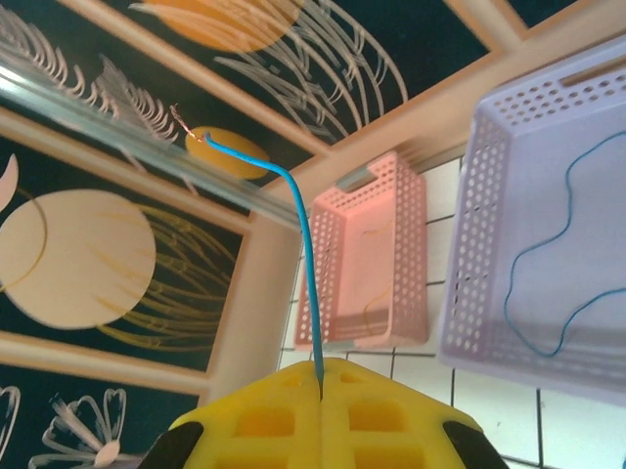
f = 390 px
Of the spot at pixel (586, 309) and the spot at pixel (232, 220), the one farther from the camera is the spot at pixel (232, 220).
Between the spot at pixel (602, 295) and the spot at pixel (31, 19), the one that lies farther from the camera is the spot at pixel (31, 19).
Straight-line distance, the spot at pixel (31, 19) to the spot at pixel (586, 309): 0.791 m.
